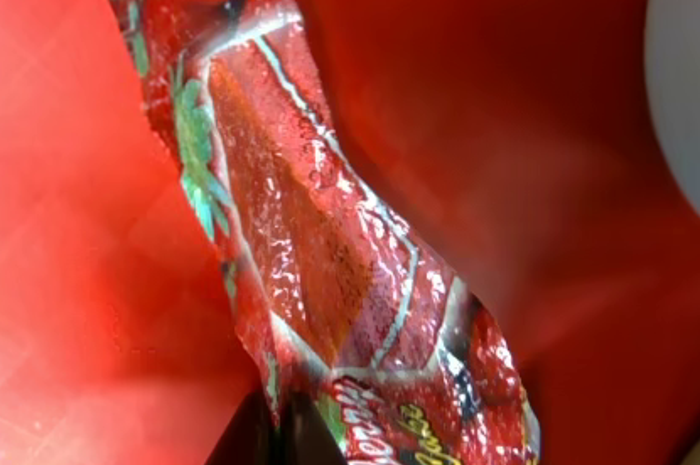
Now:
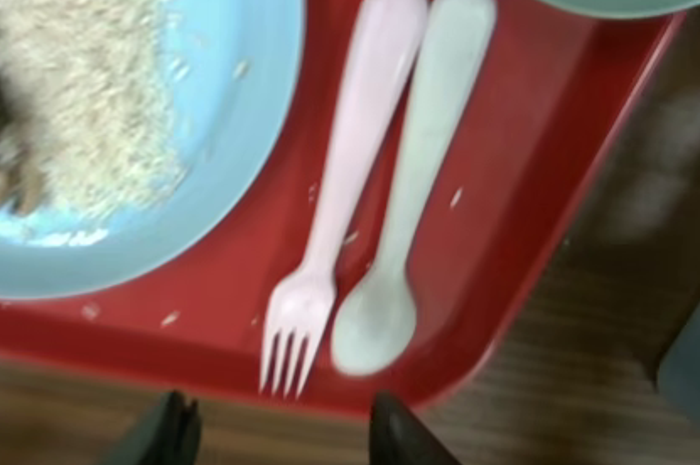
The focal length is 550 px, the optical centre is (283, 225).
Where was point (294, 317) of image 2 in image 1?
out of view
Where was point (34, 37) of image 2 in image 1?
out of view
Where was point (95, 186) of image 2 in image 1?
out of view
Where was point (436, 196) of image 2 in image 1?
out of view
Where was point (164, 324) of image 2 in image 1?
out of view
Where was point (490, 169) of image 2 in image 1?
out of view
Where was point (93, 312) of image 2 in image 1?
out of view
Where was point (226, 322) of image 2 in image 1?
out of view
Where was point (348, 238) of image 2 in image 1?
out of view
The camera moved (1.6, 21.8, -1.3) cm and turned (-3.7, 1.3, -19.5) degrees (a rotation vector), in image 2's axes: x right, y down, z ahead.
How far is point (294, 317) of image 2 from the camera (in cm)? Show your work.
Match in image 1: out of view, so can't triangulate
Depth ≈ 22.6 cm
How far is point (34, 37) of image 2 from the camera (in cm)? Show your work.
Match in image 1: out of view, so can't triangulate
Depth ≈ 17.7 cm
